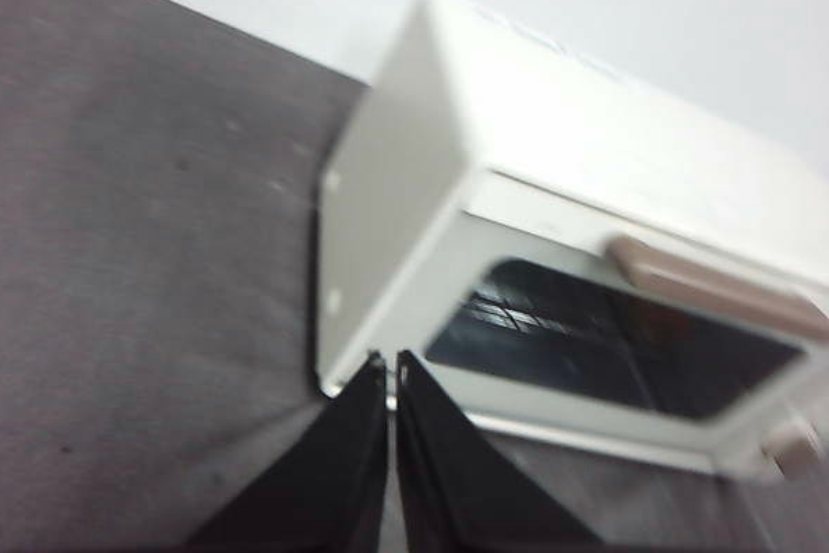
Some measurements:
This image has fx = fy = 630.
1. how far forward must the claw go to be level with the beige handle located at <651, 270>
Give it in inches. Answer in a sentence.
In the pointing direction, the distance still to close between the jaws and the beige handle located at <651, 270> is 5.4 in.
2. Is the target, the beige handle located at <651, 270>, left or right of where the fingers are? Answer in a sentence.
For alignment with the beige handle located at <651, 270>, the direction of travel is right.
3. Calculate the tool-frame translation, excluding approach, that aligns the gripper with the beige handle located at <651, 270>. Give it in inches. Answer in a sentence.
The sideways and vertical offset from the gripper's axis to the beige handle located at <651, 270> is 4.4 in to the right and 1.8 in down.
